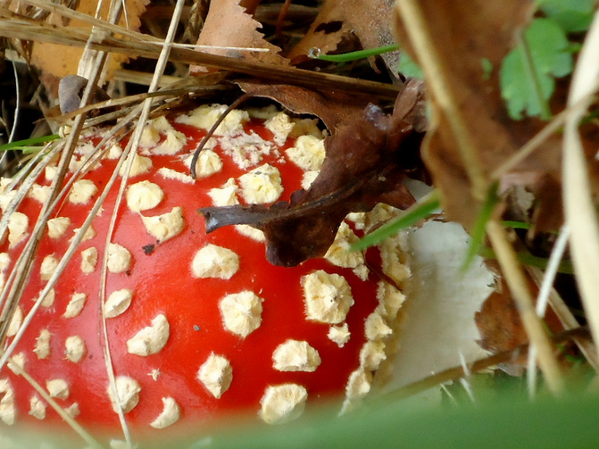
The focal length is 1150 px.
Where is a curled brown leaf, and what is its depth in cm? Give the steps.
Location: (340, 183)
Endpoints: (265, 250), (422, 119)
Apparent span = sqrt((422 - 265)^2 + (250 - 119)^2) = 204 px
Actual span ≈ 3.2 cm
Depth = focal length * actual span / apparent span = 1150 * 3.2 / 204 = 18.0 cm
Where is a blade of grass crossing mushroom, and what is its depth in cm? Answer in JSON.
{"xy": [430, 60], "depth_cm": 13.7}
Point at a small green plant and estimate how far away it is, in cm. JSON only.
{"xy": [554, 20], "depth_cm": 14.1}
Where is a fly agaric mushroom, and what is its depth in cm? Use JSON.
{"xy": [174, 303], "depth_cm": 17.8}
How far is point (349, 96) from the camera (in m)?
0.191
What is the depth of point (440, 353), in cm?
20.2
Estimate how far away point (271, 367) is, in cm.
17.7
